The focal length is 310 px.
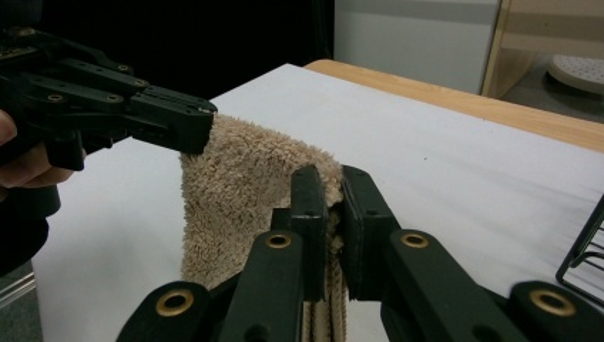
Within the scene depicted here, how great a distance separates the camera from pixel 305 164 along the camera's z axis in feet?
0.39

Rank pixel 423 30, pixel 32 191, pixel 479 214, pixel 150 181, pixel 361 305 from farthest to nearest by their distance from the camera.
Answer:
pixel 423 30 → pixel 150 181 → pixel 479 214 → pixel 361 305 → pixel 32 191

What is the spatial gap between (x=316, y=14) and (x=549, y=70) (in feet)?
4.00

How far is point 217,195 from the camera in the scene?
0.16 metres

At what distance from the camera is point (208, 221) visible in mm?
164

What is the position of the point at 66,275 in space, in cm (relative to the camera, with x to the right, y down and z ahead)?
(-23.0, 10.2, 30.0)

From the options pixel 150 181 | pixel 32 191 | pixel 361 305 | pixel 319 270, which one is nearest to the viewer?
pixel 319 270

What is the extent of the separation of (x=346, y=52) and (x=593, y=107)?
47.21 inches

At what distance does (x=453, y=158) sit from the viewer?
349mm

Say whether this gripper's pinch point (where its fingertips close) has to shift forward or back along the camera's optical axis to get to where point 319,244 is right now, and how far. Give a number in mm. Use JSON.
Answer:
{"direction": "back", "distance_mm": 35}

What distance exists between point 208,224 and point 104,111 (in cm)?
7.4

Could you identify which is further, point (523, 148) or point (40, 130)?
point (523, 148)

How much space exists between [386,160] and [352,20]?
155.2 cm

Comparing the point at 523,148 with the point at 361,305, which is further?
the point at 523,148

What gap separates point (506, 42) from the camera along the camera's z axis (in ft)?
4.08

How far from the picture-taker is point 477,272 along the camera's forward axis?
24.4cm

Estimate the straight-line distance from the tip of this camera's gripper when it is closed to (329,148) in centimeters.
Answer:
29.3

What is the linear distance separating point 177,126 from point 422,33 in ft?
5.11

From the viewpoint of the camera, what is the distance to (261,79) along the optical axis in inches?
24.21

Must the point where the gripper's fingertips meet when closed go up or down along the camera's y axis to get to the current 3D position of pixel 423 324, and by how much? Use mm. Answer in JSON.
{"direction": "down", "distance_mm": 18}

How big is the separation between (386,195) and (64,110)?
0.897 ft

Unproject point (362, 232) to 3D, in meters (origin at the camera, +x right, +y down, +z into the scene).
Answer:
(0.016, 0.015, 0.078)

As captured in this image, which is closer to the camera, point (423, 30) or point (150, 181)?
point (150, 181)

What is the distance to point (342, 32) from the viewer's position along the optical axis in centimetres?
176.1

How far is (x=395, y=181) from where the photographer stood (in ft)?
1.10

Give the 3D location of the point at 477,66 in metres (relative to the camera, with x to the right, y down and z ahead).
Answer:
(0.775, -0.462, 1.341)

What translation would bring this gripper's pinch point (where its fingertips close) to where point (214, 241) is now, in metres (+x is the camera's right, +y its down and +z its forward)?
(-0.055, 0.029, 0.053)
